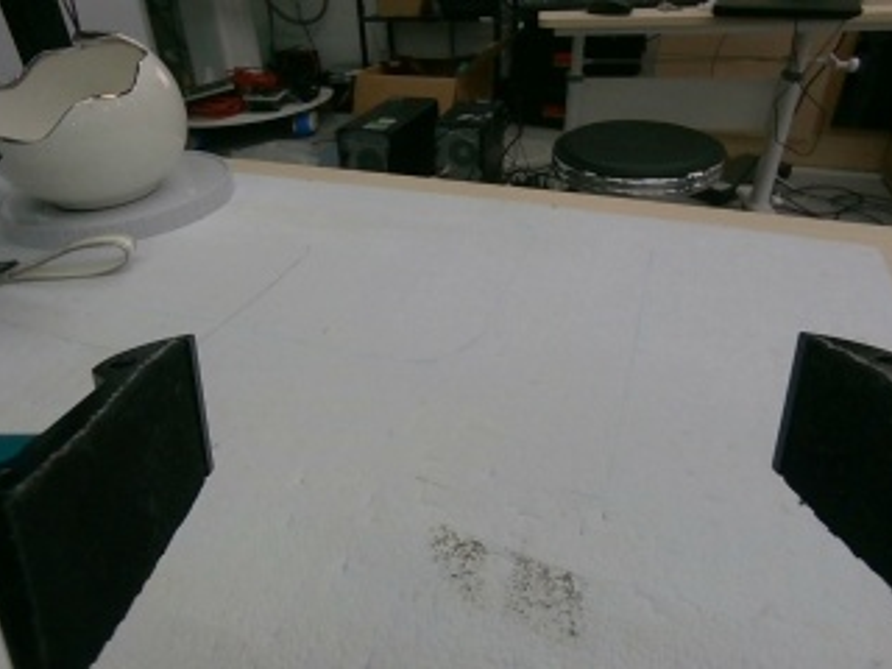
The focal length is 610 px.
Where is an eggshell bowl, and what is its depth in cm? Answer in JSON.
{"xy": [85, 124], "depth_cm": 37.3}
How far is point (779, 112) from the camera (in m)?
1.63
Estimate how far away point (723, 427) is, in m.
0.24
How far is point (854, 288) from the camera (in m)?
0.32
